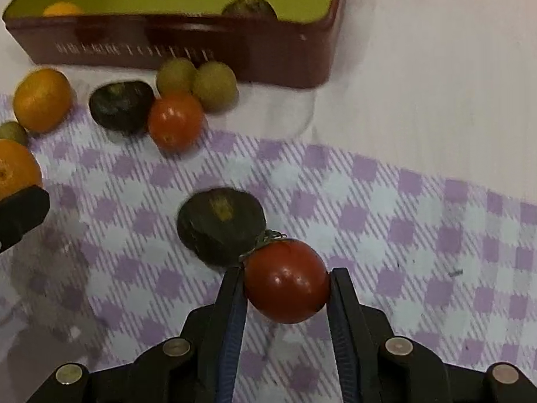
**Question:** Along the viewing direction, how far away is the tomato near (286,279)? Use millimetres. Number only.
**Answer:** 105

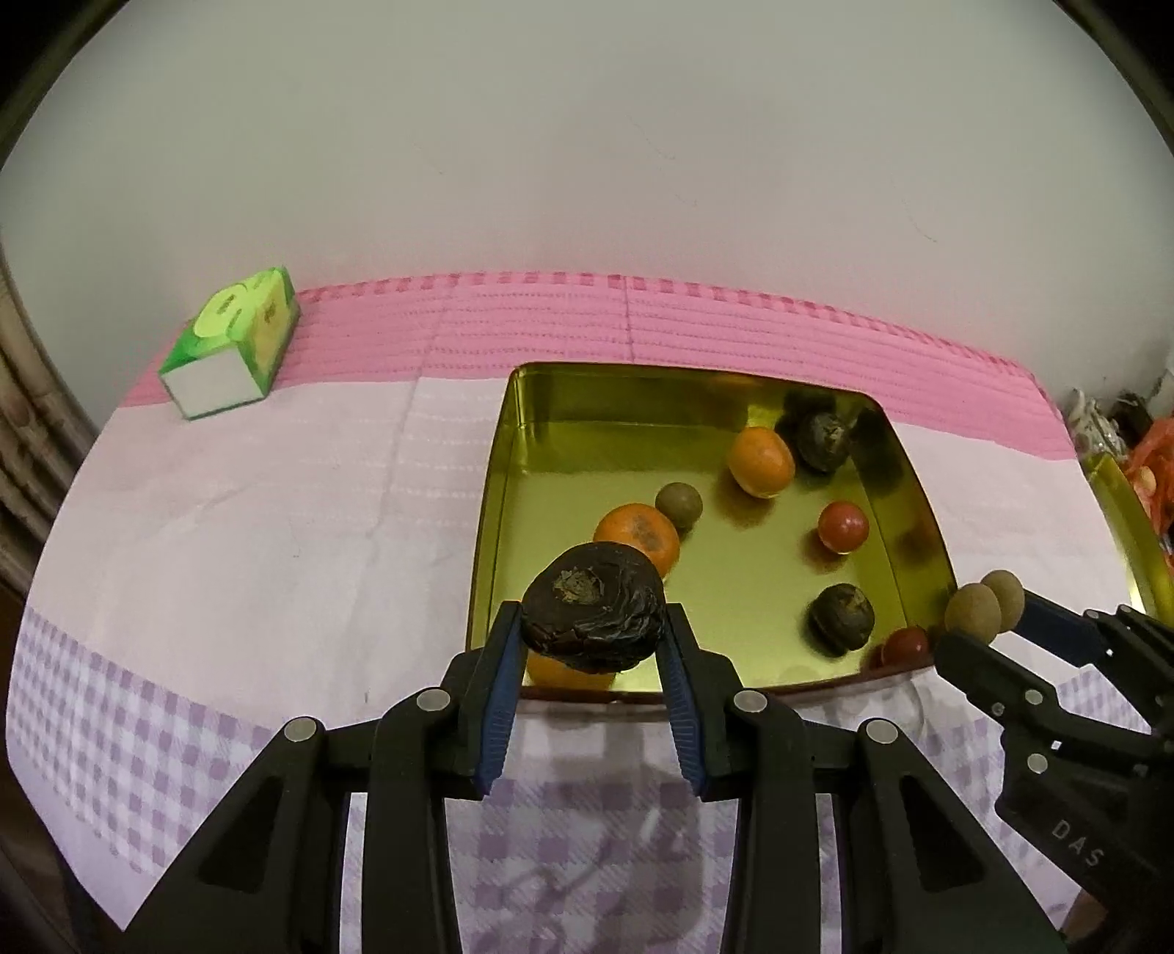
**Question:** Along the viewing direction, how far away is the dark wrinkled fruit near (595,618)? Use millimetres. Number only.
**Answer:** 105

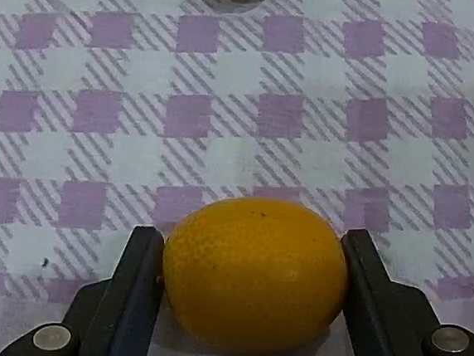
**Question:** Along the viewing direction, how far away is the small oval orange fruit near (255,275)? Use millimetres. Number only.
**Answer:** 97

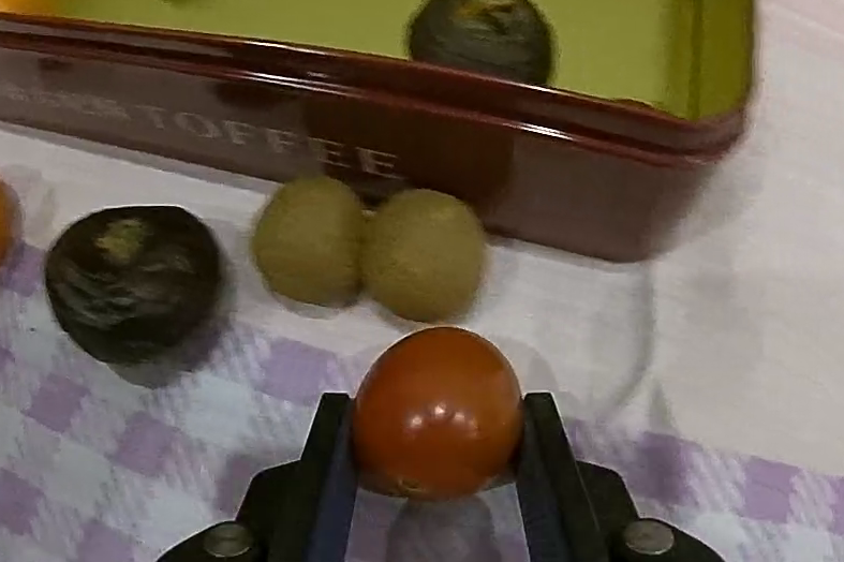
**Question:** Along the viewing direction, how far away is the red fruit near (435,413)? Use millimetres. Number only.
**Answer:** 103

